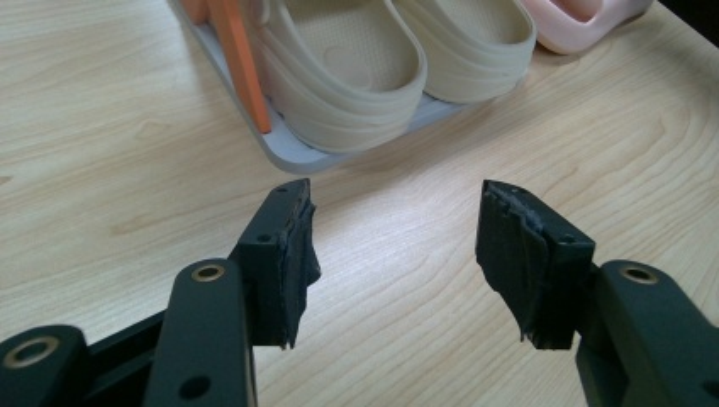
(1) What is the depth value of point (226, 385)? Answer in inches. Number only.
Solution: 1.9
(2) Quick one: how much further out is point (716, 216) than point (418, 345)? Answer in inches. Number only.
Solution: 3.9
(3) quick check: point (409, 58) or point (426, 165) closer to cam?
Solution: point (409, 58)
(4) Find the depth of point (221, 97). Answer in inches. Number only.
Solution: 9.8
(5) How far away from the viewer does point (577, 214) sit? Answer in inches. Number only.
Solution: 10.5
